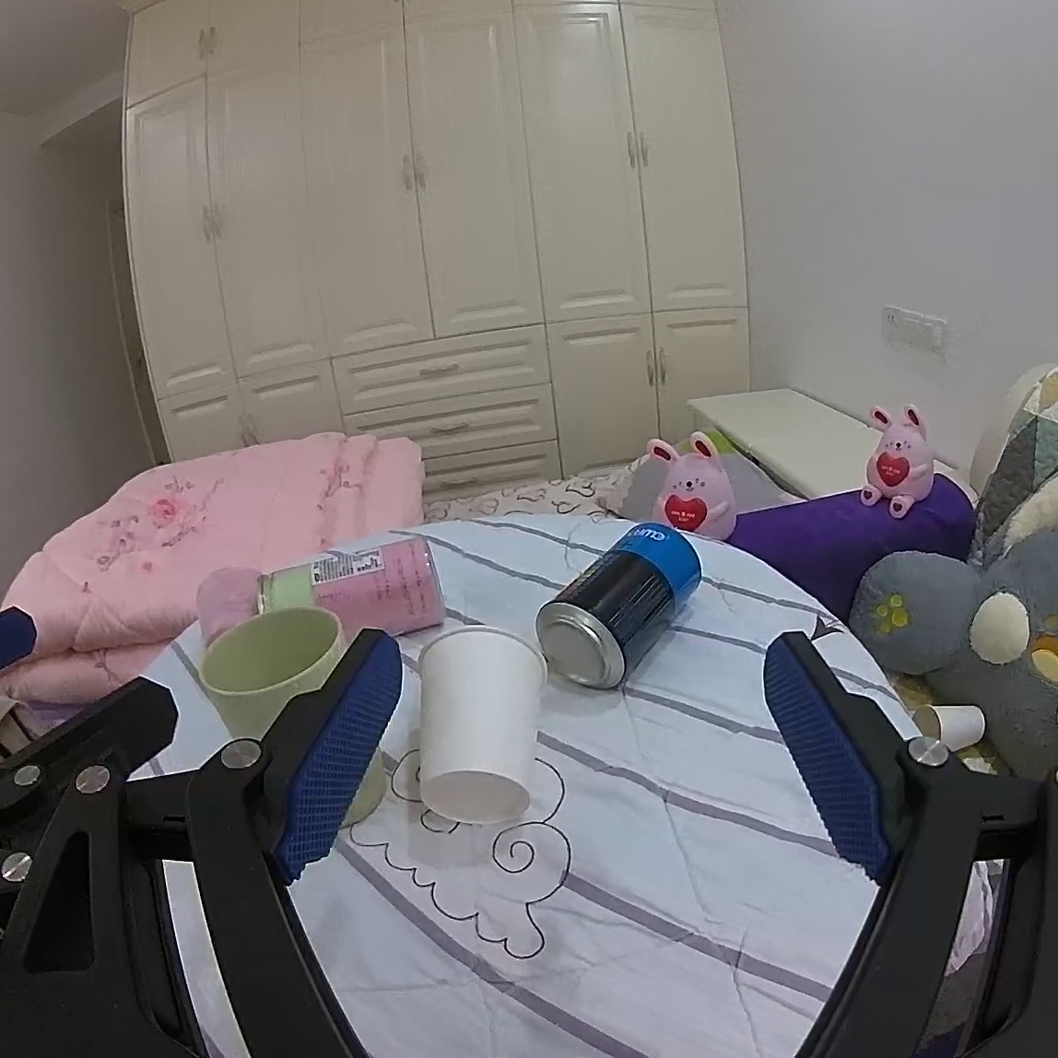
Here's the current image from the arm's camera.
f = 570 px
Of the blue can at (607, 618) and the pink blanket at (106, 593), which one is farther from the camera?
(A) the pink blanket (B) the blue can
-> A
What depth does the camera see the white paper cup at (485, 676) at?
(A) 5.1 inches (B) 2.4 inches (C) 10.7 inches
-> C
How wide must the gripper open to fit around the blue can at (607, 618)?
(A) 4.7 inches (B) 2.4 inches
-> B
What is the direct line distance between the blue can at (607, 618) and the pink blanket at (106, 593)?
(A) 37.6 inches (B) 71.7 inches
-> A
